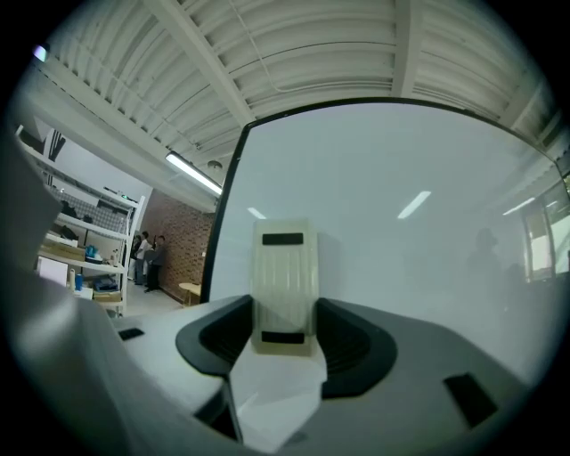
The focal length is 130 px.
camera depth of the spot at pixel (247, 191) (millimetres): 200
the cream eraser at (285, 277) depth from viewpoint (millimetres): 94
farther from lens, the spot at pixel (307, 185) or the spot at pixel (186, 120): spot at pixel (186, 120)
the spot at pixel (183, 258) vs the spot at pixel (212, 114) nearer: spot at pixel (212, 114)
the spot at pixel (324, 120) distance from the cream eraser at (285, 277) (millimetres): 260
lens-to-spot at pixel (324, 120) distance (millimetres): 199
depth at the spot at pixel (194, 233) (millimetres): 3401
